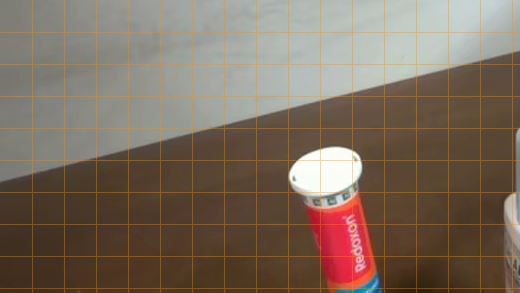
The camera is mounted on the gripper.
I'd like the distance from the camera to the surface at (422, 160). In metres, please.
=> 0.437 meters.
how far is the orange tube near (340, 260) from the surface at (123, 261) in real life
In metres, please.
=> 0.275 meters.
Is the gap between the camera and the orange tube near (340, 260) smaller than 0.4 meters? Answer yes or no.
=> Yes.
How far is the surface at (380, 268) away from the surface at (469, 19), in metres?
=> 0.396 meters.
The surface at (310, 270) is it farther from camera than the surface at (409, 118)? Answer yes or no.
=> No.
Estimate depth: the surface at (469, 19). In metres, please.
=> 0.580 meters.
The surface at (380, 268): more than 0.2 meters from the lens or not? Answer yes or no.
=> Yes.
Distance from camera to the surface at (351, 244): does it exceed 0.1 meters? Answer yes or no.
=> Yes.
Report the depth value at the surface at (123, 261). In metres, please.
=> 0.443 meters.
